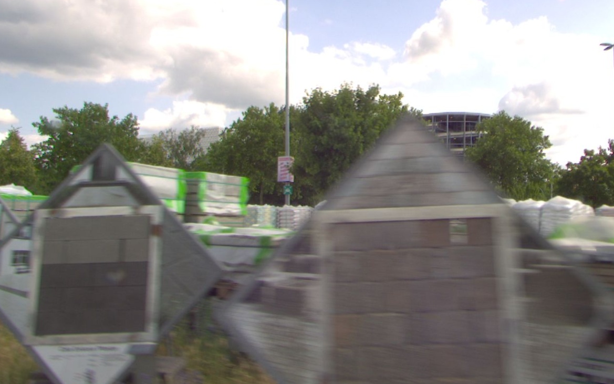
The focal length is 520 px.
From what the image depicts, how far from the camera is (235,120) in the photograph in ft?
165

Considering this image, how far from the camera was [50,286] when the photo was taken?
3828 millimetres

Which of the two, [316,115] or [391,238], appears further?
[316,115]

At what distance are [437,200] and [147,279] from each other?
7.37ft

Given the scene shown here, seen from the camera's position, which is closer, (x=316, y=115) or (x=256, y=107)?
(x=316, y=115)

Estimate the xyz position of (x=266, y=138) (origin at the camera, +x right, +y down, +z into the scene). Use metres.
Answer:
(-3.69, -4.88, 49.69)

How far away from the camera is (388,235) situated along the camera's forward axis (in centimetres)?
236

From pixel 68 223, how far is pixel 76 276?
0.37 meters

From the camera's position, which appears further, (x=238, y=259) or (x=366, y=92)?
(x=366, y=92)

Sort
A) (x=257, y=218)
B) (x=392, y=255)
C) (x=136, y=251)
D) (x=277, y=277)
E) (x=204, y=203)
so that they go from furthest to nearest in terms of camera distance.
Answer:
(x=257, y=218), (x=204, y=203), (x=277, y=277), (x=136, y=251), (x=392, y=255)

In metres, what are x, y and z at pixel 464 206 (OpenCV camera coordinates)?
(0.74, 0.06, 2.34)

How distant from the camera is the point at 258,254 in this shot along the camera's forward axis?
4676mm

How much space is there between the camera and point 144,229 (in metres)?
3.83

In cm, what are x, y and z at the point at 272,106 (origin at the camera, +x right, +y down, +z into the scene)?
(-331, -827, 5305)

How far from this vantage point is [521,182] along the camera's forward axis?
2259 inches

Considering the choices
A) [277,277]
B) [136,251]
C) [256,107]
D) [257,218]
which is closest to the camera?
[136,251]

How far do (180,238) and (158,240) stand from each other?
153 millimetres

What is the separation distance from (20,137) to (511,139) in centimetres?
4804

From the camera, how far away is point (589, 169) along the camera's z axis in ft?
138

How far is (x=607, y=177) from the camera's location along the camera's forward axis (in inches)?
1721

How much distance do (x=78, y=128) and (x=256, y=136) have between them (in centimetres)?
1457

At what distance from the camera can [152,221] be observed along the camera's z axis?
3851 mm

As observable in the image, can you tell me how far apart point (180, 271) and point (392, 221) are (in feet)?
6.19
